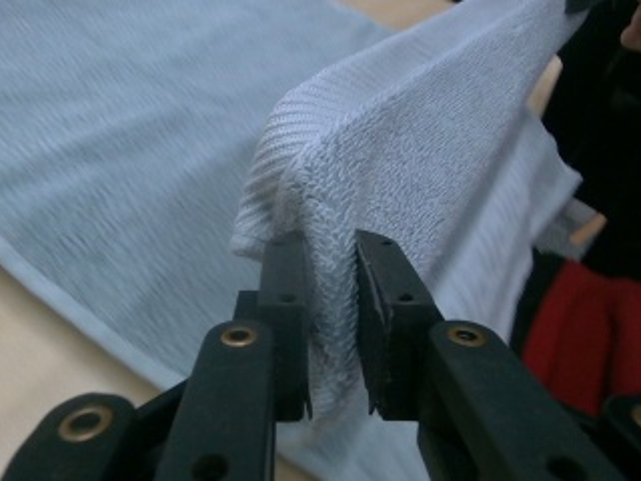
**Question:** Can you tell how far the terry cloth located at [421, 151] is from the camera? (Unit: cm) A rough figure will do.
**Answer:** 17 centimeters, roughly.

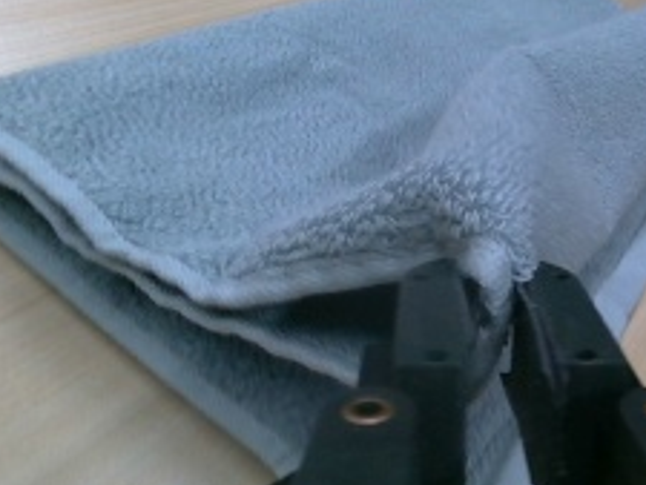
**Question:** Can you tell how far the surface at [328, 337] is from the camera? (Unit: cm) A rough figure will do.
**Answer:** 16 centimeters, roughly.

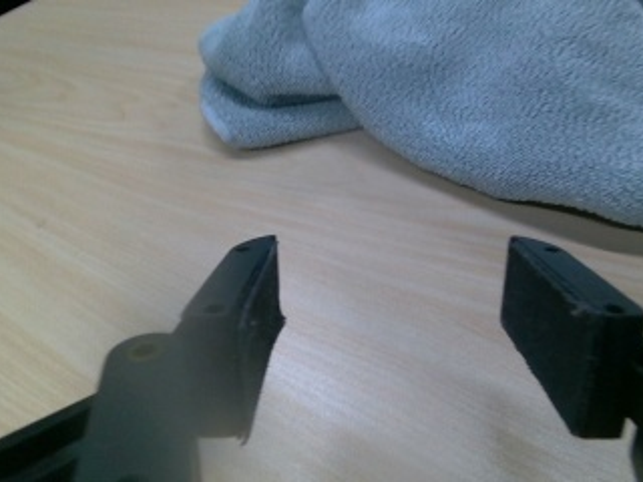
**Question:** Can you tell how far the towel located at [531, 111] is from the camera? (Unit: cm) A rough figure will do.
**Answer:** 16 centimeters, roughly.

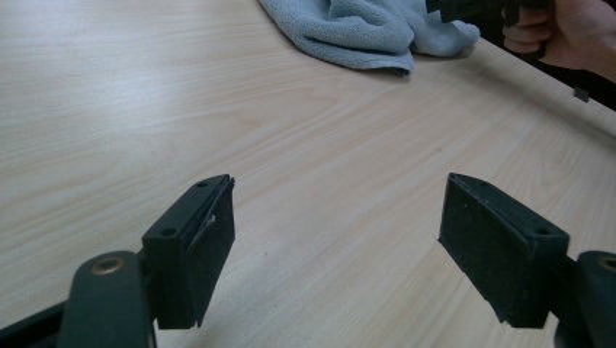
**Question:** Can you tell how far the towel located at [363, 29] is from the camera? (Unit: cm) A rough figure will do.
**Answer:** 30 centimeters, roughly.

